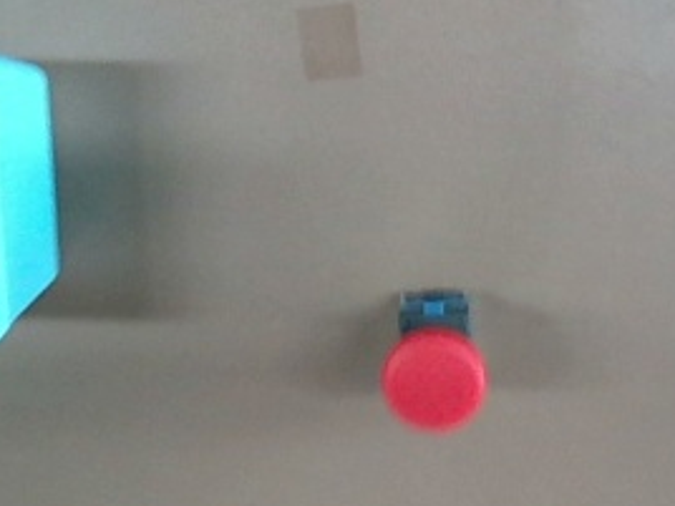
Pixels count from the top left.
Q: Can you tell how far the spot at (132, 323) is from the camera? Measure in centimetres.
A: 44.0cm
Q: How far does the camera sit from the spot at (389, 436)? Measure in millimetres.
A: 438mm
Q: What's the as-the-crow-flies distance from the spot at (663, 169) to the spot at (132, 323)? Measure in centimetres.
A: 24.0cm
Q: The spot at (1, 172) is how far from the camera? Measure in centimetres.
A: 37.1cm
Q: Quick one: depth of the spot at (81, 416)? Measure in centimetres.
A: 45.1cm
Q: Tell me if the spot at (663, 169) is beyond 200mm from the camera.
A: Yes
